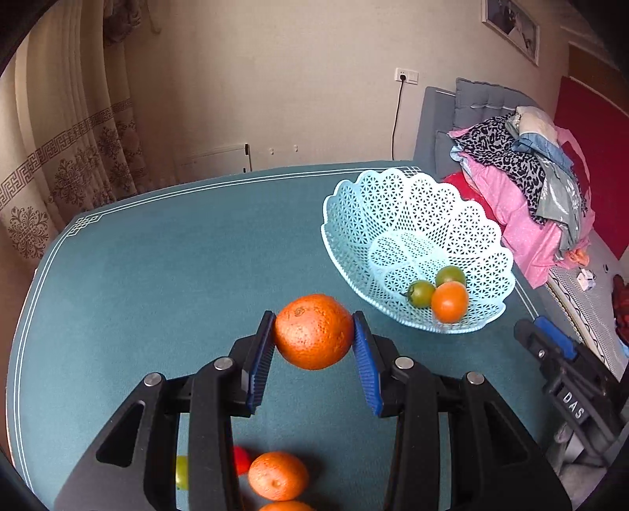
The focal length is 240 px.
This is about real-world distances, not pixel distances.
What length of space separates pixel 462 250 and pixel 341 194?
168mm

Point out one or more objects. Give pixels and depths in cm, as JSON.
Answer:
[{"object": "light blue lattice basket", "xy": [393, 204], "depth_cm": 29.9}, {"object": "small orange fruit", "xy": [449, 301], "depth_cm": 18.2}, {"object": "teal tablecloth", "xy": [177, 275], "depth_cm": 24.5}]

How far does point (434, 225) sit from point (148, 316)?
36.0 centimetres

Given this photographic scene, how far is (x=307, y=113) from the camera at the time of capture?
117.0 cm

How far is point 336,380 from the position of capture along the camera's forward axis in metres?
0.180

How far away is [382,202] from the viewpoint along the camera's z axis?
0.970ft

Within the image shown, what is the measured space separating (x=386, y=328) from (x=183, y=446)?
208 millimetres

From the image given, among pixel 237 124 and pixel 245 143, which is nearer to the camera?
pixel 237 124

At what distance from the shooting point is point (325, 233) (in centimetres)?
21.3

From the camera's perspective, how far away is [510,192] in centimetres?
87.3

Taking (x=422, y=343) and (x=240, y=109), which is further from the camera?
(x=240, y=109)

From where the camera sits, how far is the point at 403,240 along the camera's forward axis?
0.284 meters

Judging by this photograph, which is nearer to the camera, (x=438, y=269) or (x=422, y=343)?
(x=422, y=343)

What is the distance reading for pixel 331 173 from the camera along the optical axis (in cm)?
41.8

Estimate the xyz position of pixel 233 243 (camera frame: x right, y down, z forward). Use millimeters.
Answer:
(-95, -17, 284)

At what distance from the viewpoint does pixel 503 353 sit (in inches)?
7.24

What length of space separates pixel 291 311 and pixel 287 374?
106mm

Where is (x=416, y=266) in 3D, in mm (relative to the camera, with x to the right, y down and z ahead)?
(120, 10, 257)
